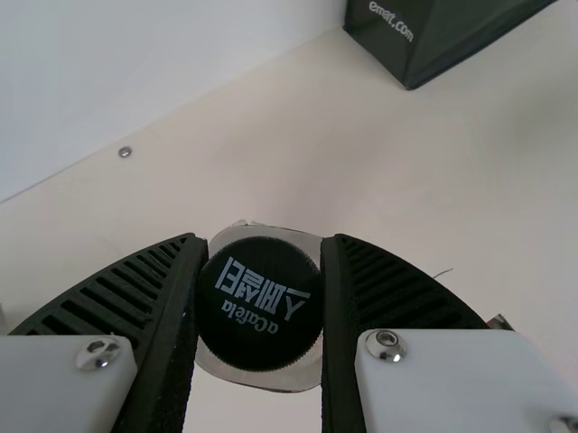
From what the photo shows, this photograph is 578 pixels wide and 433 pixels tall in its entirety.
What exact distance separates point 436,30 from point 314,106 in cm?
14.8

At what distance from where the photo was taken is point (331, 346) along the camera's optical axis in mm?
76

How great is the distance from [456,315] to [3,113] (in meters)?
0.386

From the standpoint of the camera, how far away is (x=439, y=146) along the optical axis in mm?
387

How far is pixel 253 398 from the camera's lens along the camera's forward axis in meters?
0.300

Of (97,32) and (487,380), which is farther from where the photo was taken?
(97,32)

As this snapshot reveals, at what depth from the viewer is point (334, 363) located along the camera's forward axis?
0.072m

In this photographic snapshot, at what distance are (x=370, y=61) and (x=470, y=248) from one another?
0.826ft

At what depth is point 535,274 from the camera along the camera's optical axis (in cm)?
33.1

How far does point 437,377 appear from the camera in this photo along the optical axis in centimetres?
6.2

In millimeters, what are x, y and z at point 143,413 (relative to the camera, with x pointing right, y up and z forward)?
(-26, -36, 62)

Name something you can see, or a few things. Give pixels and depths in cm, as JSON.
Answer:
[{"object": "cap", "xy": [260, 302], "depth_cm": 10.0}]

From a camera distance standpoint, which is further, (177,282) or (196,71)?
(196,71)

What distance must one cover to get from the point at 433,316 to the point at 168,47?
36.1 centimetres

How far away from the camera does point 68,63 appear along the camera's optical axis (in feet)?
1.007

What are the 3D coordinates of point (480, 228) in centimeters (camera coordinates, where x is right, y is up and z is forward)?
(19.2, -1.8, 35.0)

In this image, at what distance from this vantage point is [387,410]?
5.6cm
